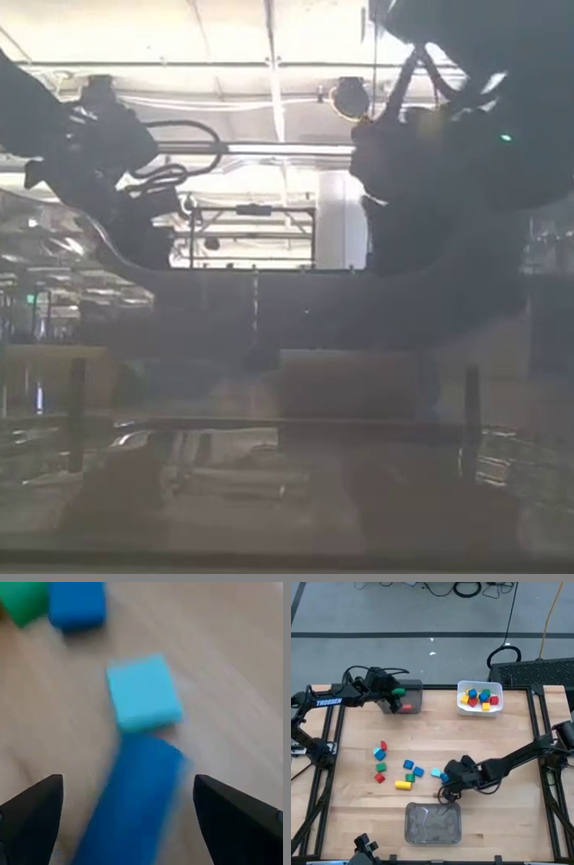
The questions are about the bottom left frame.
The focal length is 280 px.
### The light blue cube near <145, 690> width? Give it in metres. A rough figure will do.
Roughly 0.03 metres

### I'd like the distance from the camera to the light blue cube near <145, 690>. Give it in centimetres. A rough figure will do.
Roughly 13 centimetres

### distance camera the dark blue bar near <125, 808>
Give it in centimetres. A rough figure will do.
Roughly 11 centimetres

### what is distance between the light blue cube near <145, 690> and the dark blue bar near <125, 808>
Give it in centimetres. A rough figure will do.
Roughly 5 centimetres

